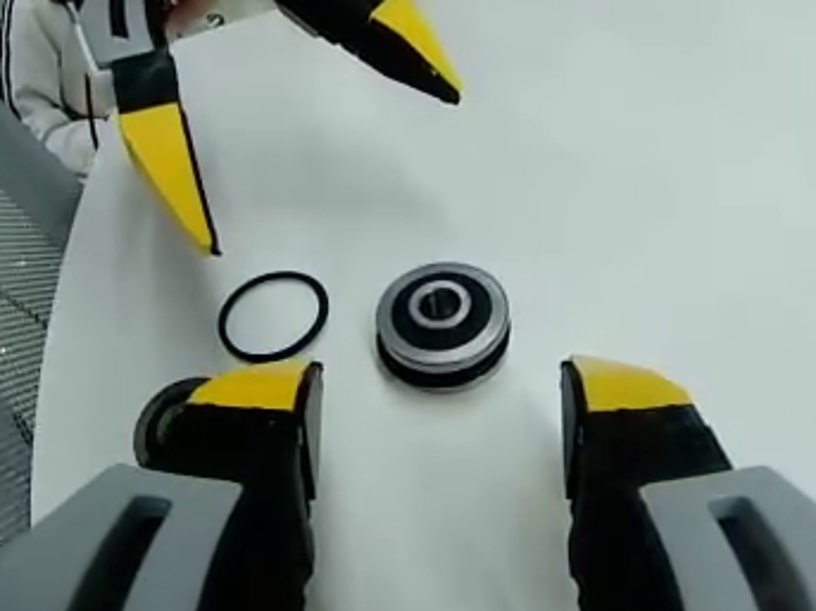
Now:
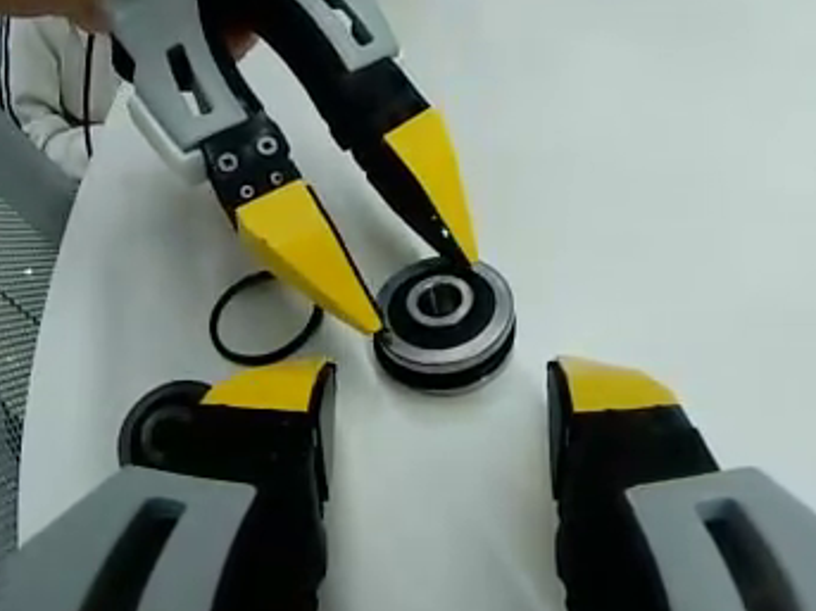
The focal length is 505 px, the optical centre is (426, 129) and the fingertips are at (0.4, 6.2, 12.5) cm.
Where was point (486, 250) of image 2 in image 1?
[483, 257]
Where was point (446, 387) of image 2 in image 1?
[443, 386]
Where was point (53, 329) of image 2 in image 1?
[63, 328]
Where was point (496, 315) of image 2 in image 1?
[491, 319]
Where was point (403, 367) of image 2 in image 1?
[404, 366]
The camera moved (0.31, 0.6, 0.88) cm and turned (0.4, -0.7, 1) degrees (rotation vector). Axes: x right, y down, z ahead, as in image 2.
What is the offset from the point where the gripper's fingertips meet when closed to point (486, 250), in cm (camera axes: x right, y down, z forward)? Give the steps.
In image 1: (483, 257)
Lens distortion: small
Corrected for the turn = (483, 257) rotated by (-0.4, 0.7, -1) degrees = (492, 260)
Parallax in y = 260 - 250 = 10 px
Pixels from centre = 260 - 129 = 131 px
Depth = (focal length · move down - pixels from centre · move ahead) / parallax = (505 · 0.6 - 131 · 0.88) / 10 = (303 - 115.28) / 10 = 187.72 / 10 = 18.8 cm
Right of the camera = (x - centre x) · depth / focal length = (486 - 426) · 18.8 / 505 = 2.2 cm
Down from the camera = (y - centre y) · depth / focal length = (250 - 129) · 18.8 / 505 = 4.5 cm
From the fingertips = (right, down, depth) - fingertips = (2.2, 4.5, 18.8) - (0.4, 6.2, 12.5) = (1.8, -1.7, 6.3) cm
Between the fingers? no
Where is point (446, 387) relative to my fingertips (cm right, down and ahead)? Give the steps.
In image 1: (443, 386)
Lens distortion: too large to triangulate
Depth ≈ 13.2 cm
Right of the camera ≈ 0.6 cm
Down from the camera ≈ 7.4 cm
From the fingertips = (right, down, depth) - fingertips = (0.6, 7.4, 13.2) - (0.4, 6.2, 12.5) = (0.2, 1.2, 0.7) cm
Between the fingers? maybe
